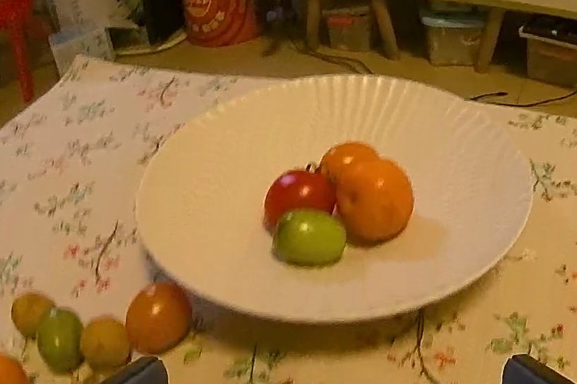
Which direction, right or left, would a robot push the white ribbed plate seen at (206,182) to get it to the orange tomato seen at (376,195)?
right

Relative to the white ribbed plate seen at (206,182), tell me if the green fruit seen at (309,237) is right or left in the image.
right

To get to the white ribbed plate seen at (206,182) in this view, which way must the red tomato seen at (301,189) slide, left or right?
left

The gripper's maximum opening is 7cm. Is the green fruit seen at (309,237) narrow enough to go between the fingers?
yes

Is the orange tomato seen at (376,195) too wide to grasp if the fingers open to 8cm?
no

